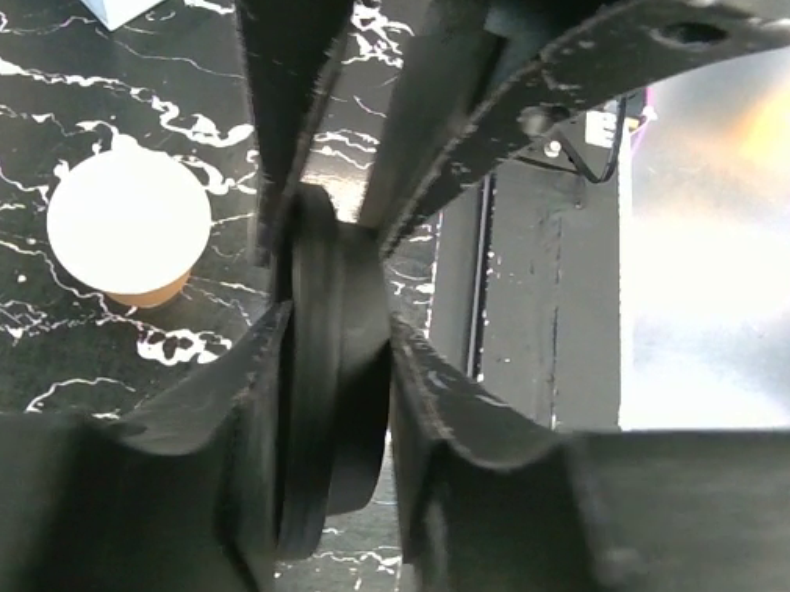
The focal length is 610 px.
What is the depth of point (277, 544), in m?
0.123
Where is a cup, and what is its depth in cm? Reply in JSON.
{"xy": [130, 213], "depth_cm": 34.8}
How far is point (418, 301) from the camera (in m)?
0.471
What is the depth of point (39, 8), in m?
0.480
